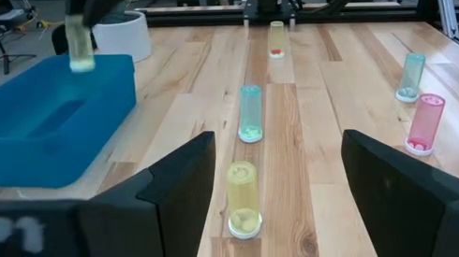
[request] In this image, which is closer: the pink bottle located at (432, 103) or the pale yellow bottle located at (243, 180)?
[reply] The pale yellow bottle
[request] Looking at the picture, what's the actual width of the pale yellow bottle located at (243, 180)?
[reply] Around 23 millimetres
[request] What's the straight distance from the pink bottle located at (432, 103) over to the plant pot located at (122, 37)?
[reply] Around 488 millimetres
